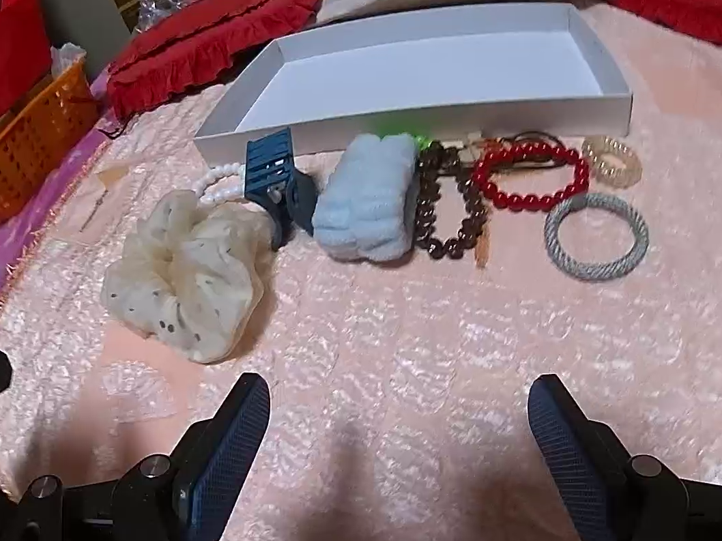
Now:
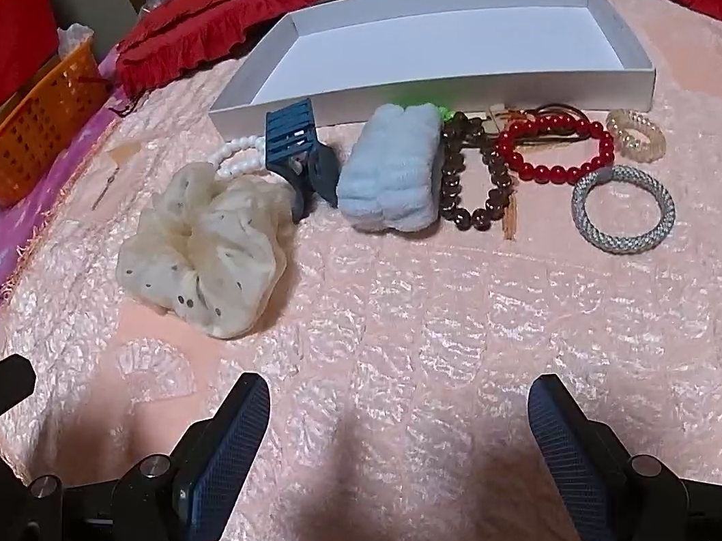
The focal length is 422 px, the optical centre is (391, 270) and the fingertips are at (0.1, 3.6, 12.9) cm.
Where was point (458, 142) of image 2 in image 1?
[433, 171]
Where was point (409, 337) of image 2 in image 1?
[380, 364]
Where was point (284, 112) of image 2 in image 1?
[264, 142]
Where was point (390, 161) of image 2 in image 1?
[364, 192]
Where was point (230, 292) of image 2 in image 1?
[208, 318]
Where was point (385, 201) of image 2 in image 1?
[358, 231]
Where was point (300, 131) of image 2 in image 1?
[280, 160]
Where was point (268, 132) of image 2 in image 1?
[249, 161]
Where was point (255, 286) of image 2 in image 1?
[232, 314]
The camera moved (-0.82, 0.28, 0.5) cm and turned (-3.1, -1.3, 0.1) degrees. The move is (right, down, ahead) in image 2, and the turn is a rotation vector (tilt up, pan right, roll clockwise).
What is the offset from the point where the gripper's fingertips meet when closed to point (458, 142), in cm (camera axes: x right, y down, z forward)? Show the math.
Same point in image 1: (433, 171)
Lens distortion: too large to triangulate
Estimated depth ≈ 24.5 cm
Right of the camera ≈ 4.1 cm
Down from the camera ≈ -7.8 cm
Offset = (right, down, depth) − fingertips = (4.1, -7.8, 24.5) − (0.1, 3.6, 12.9) = (4.0, -11.4, 11.6) cm
Between the fingers? no
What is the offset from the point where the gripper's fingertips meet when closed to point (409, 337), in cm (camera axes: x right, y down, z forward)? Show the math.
Same point in image 1: (380, 364)
Lens distortion: small
Without the rotation = (380, 364) rotated by (3.1, 1.3, -0.1) degrees = (390, 340)
Parallax in x = 390 − 409 = -19 px
Pixels from centre = 390 − 391 = -1 px
Depth = (focal length × move right − pixels from centre × move ahead) ÷ parallax = (422 × (-0.82) − (-1) × 0.5) ÷ (-19) = (-346.04 − (-0.5)) ÷ (-19) = -345.54 ÷ (-19) = 18.2 cm
Right of the camera = (x − centre x) × depth ÷ focal length = (409 − 391) × 18.2 ÷ 422 = 0.8 cm
Down from the camera = (y − centre y) × depth ÷ focal length = (337 − 270) × 18.2 ÷ 422 = 2.9 cm
Offset = (right, down, depth) − fingertips = (0.8, 2.9, 18.2) − (0.1, 3.6, 12.9) = (0.7, -0.7, 5.3) cm
Between the fingers? no
